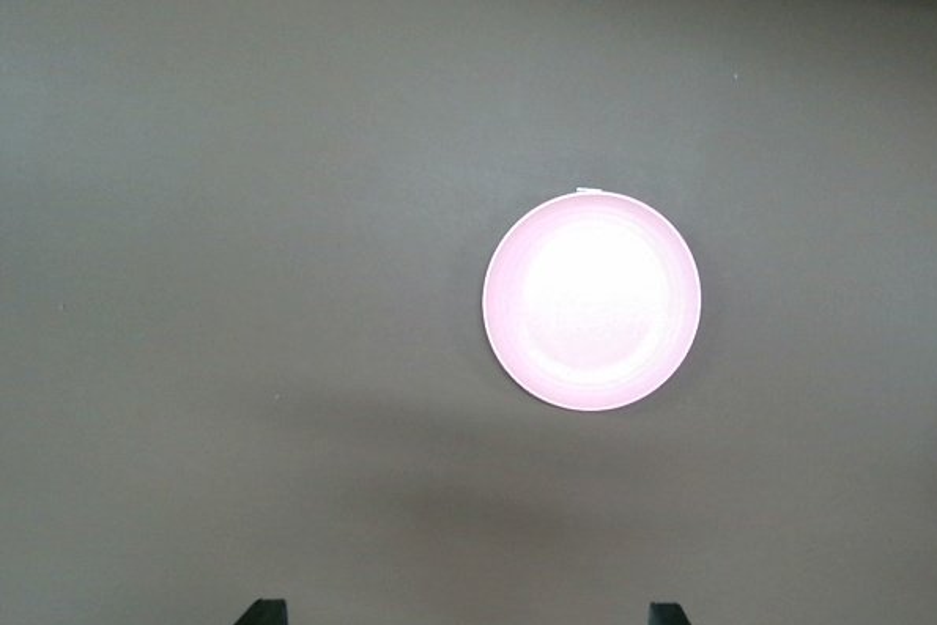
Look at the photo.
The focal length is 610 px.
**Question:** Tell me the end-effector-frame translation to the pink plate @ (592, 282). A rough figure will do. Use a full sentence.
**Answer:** My fingers reach the pink plate once I move 0.09 metres to the right, 0.12 metres up and 0.42 metres forward.

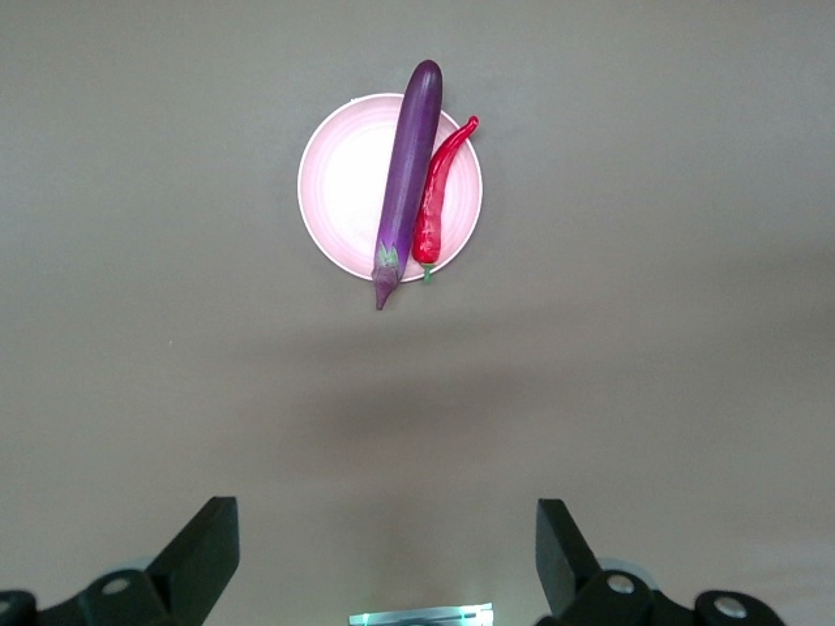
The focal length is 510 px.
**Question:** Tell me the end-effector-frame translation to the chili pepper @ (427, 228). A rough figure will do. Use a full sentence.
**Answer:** My fingers reach the chili pepper @ (427, 228) once I move 0.02 metres to the right, 0.12 metres up and 0.39 metres forward.

